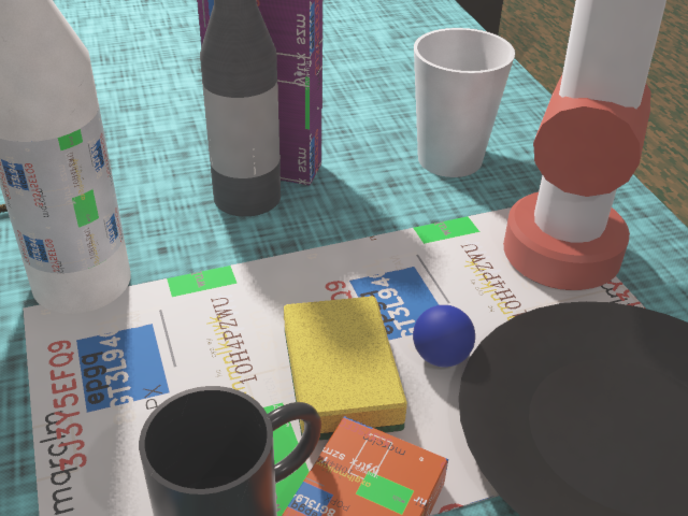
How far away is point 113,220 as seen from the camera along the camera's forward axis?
0.585 meters

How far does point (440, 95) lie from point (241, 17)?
18.8 centimetres

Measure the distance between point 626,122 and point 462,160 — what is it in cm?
21.4

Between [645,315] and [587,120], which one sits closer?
[587,120]

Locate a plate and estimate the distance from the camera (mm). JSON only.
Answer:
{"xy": [615, 415], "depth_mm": 539}

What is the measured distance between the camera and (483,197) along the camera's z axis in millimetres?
732

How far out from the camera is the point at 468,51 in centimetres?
74.6

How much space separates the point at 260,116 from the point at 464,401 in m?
0.275

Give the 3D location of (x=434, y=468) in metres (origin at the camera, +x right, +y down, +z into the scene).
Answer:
(0.053, 0.122, 0.477)

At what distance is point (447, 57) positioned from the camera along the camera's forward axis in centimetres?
75.0

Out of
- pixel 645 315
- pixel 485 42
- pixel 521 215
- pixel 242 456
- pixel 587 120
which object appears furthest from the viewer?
pixel 485 42

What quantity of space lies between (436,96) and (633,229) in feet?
0.658

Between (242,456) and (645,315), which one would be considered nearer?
(242,456)

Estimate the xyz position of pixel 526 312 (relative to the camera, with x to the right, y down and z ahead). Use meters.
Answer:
(0.131, 0.039, 0.595)

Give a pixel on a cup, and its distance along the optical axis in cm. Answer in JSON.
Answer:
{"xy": [458, 97], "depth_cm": 69.1}

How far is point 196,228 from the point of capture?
0.688 meters

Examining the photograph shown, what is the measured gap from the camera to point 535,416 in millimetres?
537

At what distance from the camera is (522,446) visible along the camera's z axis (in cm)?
51.3

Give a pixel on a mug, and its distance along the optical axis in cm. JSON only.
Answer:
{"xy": [219, 453], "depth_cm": 47.9}

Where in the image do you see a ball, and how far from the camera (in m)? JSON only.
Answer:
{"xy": [444, 335], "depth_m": 0.545}

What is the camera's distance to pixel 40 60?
0.484 meters
